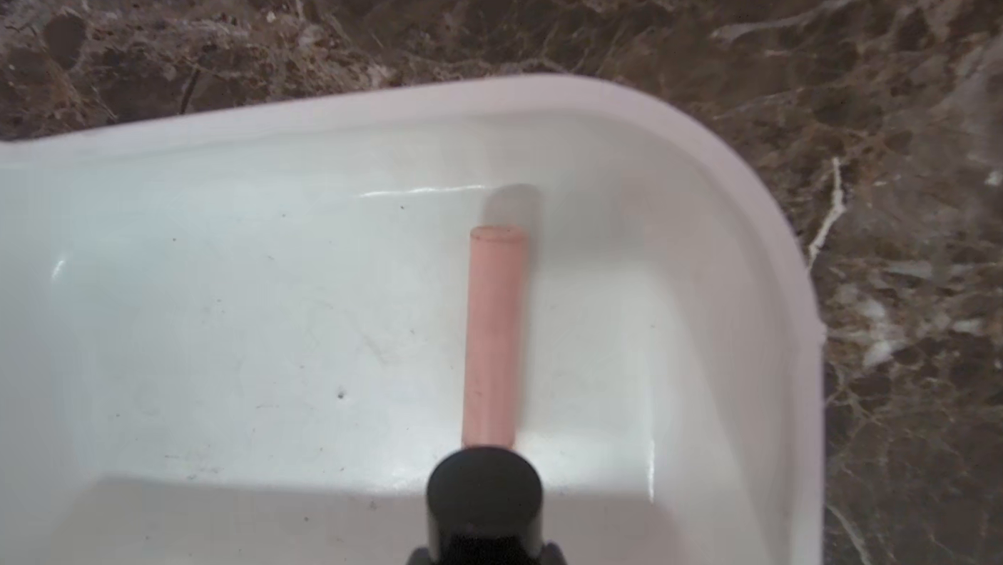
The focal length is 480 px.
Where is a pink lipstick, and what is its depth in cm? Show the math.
Pixel: (492, 338)
Endpoints: (465, 334), (522, 336)
Size in pixels = √((522 - 465)² + (336 - 334)²) = 57 px
True size ≈ 1.8 cm
Distance = focal length × true size / size in pixels = 480 × 1.8 / 57 = 15.2 cm
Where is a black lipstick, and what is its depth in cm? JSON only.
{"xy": [482, 494], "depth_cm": 7.8}
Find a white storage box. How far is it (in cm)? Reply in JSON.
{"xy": [169, 308], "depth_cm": 17.3}
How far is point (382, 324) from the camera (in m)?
0.162
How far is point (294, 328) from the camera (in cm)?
16.7
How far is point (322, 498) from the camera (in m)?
0.177
